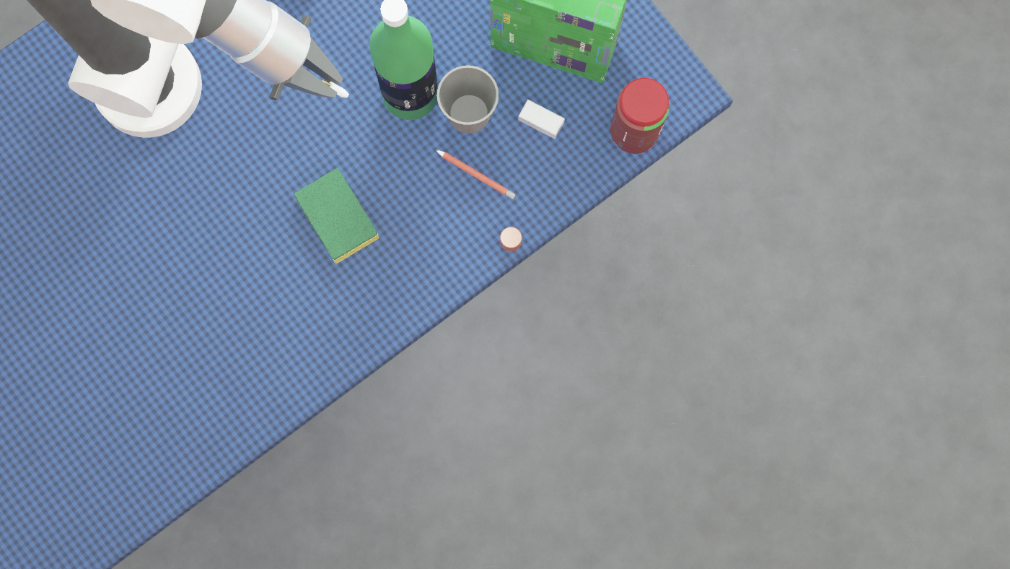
deeper object, the plug at (337, 89) vs the block at (541, 119): The block
deeper object, the point at (690, 144) vs the sponge at (336, 215): The point at (690, 144)
deeper object, the point at (431, 349) vs the point at (112, 66): The point at (431, 349)
deeper object, the point at (556, 352) vs the jar at (639, 115): The point at (556, 352)
the point at (337, 240) z-depth: 1.79 m
